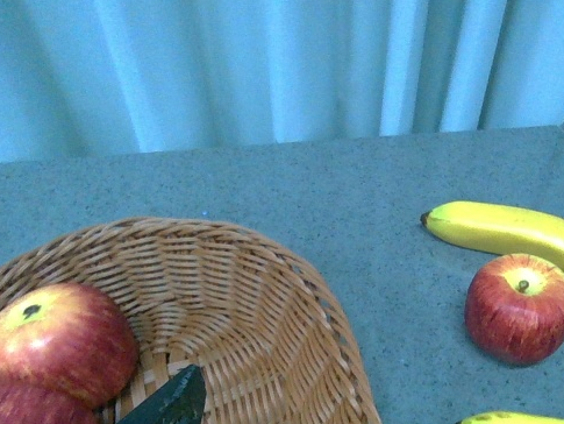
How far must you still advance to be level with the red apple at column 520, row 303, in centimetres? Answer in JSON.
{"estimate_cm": 15.6}
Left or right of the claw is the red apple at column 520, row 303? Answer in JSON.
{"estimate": "right"}
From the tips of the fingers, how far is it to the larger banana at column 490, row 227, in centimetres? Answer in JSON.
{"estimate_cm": 29.9}
